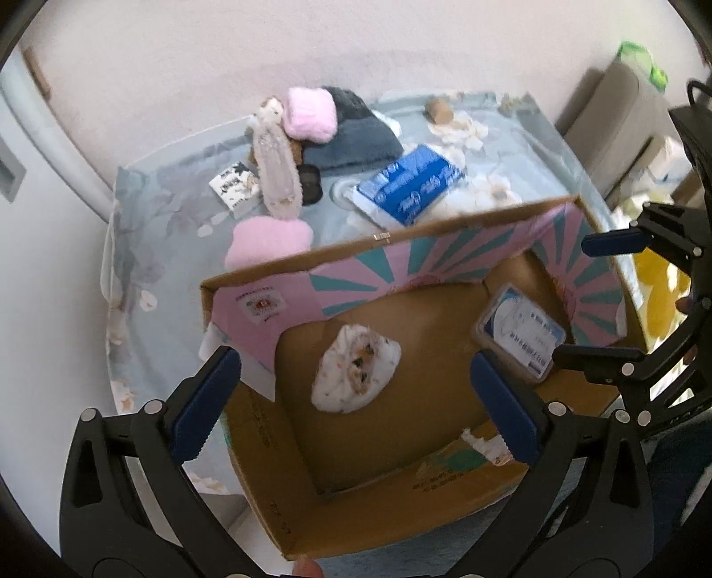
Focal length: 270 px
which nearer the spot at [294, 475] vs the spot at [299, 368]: spot at [294, 475]
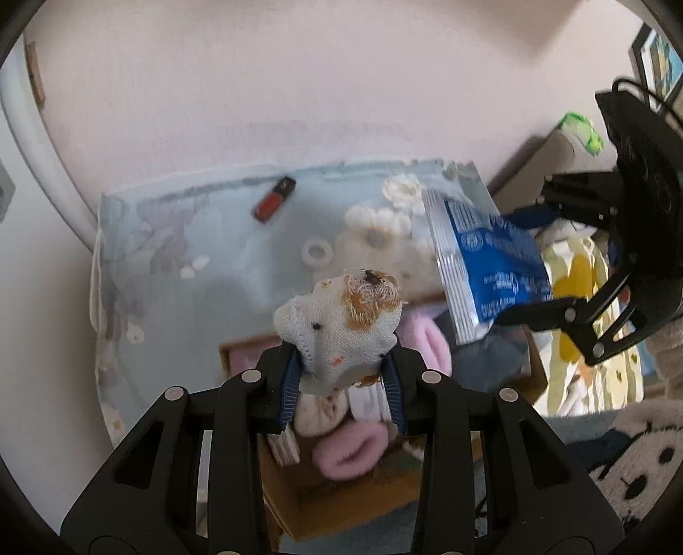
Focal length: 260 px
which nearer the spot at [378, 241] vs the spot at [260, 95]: spot at [260, 95]
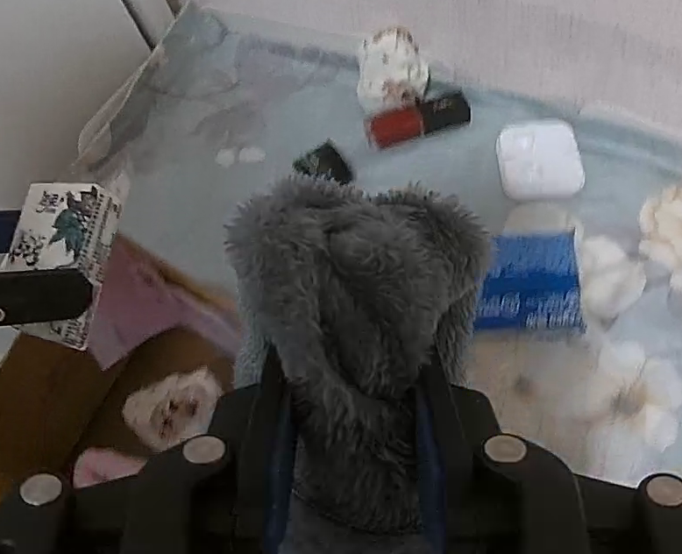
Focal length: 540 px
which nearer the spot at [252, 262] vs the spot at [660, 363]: spot at [252, 262]
